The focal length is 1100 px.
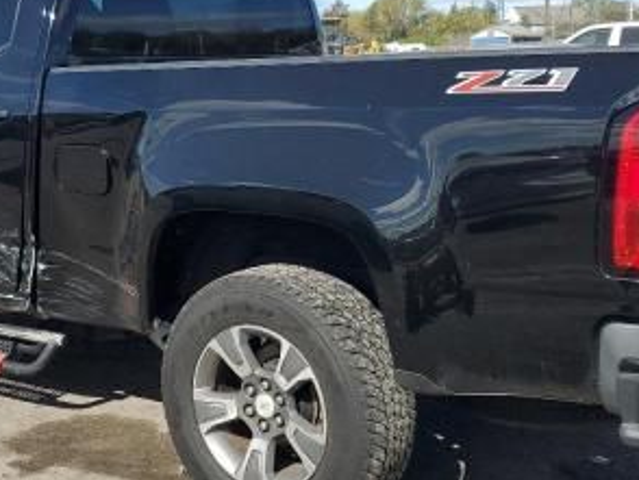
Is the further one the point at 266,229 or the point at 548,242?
the point at 266,229

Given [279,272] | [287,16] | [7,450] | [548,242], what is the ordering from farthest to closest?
1. [287,16]
2. [7,450]
3. [279,272]
4. [548,242]

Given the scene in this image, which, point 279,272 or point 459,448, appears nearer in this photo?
point 279,272

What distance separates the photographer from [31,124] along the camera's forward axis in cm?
390

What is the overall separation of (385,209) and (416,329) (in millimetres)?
353

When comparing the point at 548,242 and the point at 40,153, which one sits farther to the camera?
the point at 40,153

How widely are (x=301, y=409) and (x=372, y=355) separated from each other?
364 millimetres

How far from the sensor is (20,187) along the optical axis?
3954 mm

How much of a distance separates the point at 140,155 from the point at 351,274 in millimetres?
799

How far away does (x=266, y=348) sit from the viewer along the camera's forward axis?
3522 mm

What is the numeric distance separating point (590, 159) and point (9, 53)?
2.26 meters

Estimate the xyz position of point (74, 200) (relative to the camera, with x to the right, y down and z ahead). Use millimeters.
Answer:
(-860, -138, 3836)

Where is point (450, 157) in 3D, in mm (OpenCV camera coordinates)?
(353, -222, 2990)

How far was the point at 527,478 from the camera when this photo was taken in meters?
4.08

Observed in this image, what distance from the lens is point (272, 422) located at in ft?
11.3

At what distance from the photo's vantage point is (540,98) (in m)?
2.88

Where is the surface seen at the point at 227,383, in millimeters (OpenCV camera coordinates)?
(-305, 473, 3618)

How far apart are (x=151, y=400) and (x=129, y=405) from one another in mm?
106

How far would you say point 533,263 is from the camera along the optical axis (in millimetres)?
2921

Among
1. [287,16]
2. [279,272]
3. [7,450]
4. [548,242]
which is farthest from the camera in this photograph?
[287,16]

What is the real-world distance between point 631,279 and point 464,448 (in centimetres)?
171

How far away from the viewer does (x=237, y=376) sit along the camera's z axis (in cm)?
357

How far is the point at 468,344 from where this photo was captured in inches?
121
